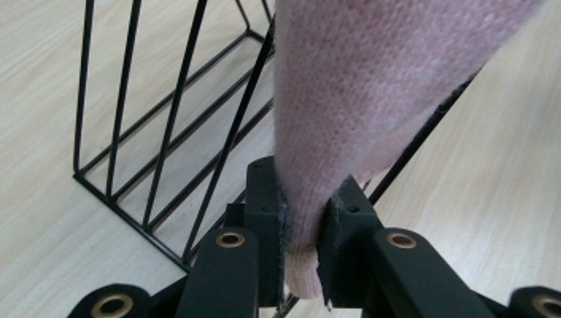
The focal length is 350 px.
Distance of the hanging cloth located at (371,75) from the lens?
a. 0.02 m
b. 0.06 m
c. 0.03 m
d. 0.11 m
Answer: b. 0.06 m
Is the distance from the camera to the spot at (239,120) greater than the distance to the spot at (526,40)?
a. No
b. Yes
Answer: a. No
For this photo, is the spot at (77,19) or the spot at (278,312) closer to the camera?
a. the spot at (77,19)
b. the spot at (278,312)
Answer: b. the spot at (278,312)
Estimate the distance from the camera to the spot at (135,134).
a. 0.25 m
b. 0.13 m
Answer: a. 0.25 m
